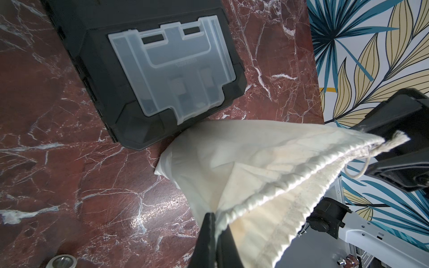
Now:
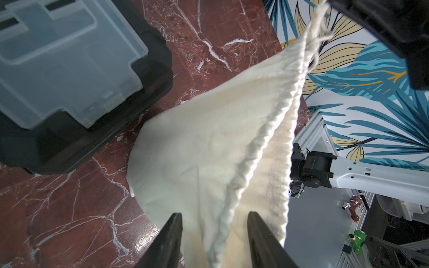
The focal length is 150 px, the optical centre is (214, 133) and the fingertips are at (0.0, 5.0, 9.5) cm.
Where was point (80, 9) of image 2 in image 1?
[200, 36]
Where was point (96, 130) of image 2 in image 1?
[178, 127]
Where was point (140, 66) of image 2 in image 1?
[227, 89]
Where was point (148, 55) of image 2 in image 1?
[234, 82]
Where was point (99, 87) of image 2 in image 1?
[197, 98]
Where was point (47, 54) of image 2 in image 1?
[175, 66]
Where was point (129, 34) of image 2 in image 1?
[227, 63]
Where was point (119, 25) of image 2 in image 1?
[222, 54]
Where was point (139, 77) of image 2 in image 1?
[224, 97]
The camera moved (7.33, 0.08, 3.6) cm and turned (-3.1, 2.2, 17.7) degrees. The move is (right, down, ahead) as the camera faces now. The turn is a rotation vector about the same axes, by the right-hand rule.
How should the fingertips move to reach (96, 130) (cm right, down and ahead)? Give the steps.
Match in image 1: (178, 127)
Lens distortion: small
With the camera's turn undone = (178, 127) rotated by (3.1, -2.2, -17.7) degrees = (171, 131)
Parallax in x = 171 - 96 = 75 px
Pixels from centre = 171 - 214 = -43 px
Depth = (focal length * move right - pixels from centre * move ahead) / parallax = (150 * 7.33 - (-43) * 3.6) / 75 = (1099.5 - (-154.8)) / 75 = 1254.3 / 75 = 16.7 cm
Right of the camera = (x - centre x) * depth / focal length = (96 - 214) * 16.7 / 150 = -13.1 cm
Down from the camera = (y - centre y) * depth / focal length = (130 - 133) * 16.7 / 150 = -0.3 cm
From the fingertips = (right, down, depth) - fingertips = (-13.1, -0.3, 16.7) - (0.0, 5.0, 9.5) = (-13.1, -5.3, 7.2) cm
If I closed now, would that point be between the fingertips? no
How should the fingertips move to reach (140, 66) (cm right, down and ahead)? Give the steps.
Match in image 1: (227, 89)
Lens distortion: small
With the camera's turn undone = (227, 89) rotated by (3.1, -2.2, -17.7) degrees = (206, 79)
Parallax in x = 206 - 140 = 66 px
Pixels from centre = 206 - 214 = -8 px
Depth = (focal length * move right - pixels from centre * move ahead) / parallax = (150 * 7.33 - (-8) * 3.6) / 66 = (1099.5 - (-28.8)) / 66 = 1128.3 / 66 = 17.1 cm
Right of the camera: about -8.5 cm
Down from the camera: about -7.2 cm
From the fingertips = (right, down, depth) - fingertips = (-8.5, -7.2, 17.1) - (0.0, 5.0, 9.5) = (-8.5, -12.2, 7.6) cm
If I closed now, would that point be between the fingertips? no
